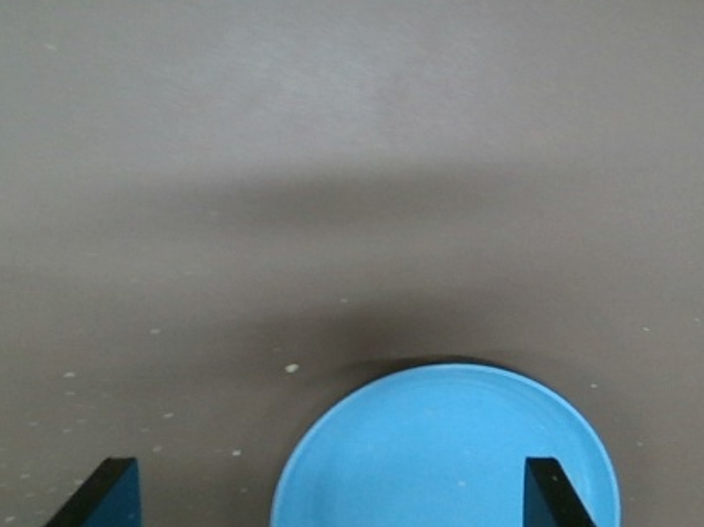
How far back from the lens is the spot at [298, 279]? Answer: 14.4 inches
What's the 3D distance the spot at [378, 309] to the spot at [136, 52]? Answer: 7.5 inches
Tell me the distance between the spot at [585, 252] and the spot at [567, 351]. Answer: 2.3 inches
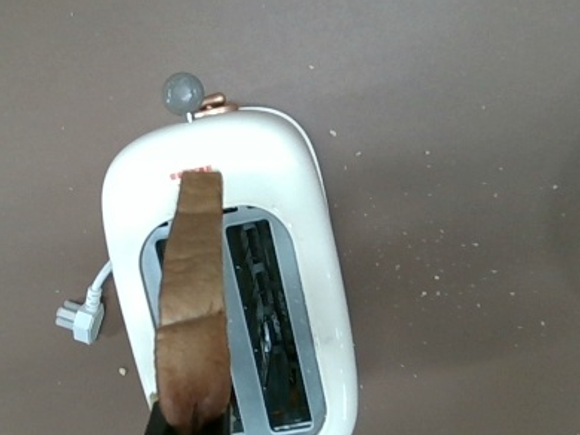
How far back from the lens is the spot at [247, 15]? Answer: 17.8 inches
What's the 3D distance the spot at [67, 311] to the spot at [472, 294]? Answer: 13.4 inches
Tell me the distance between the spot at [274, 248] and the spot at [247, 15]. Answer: 8.6 inches
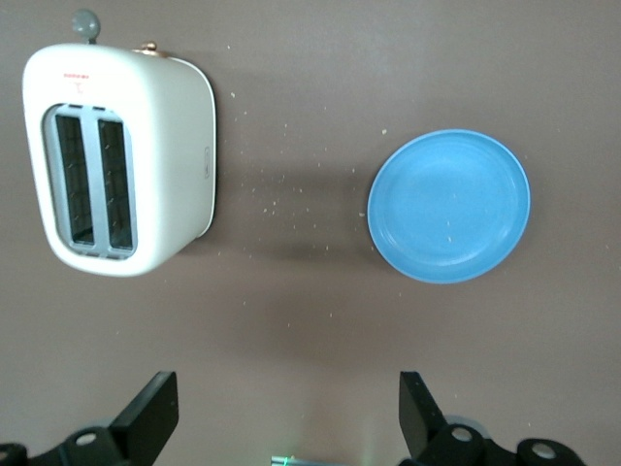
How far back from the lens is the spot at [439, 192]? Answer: 19.0 inches
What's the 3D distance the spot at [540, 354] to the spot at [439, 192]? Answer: 11.7 inches
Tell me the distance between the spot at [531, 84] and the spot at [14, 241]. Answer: 29.9 inches
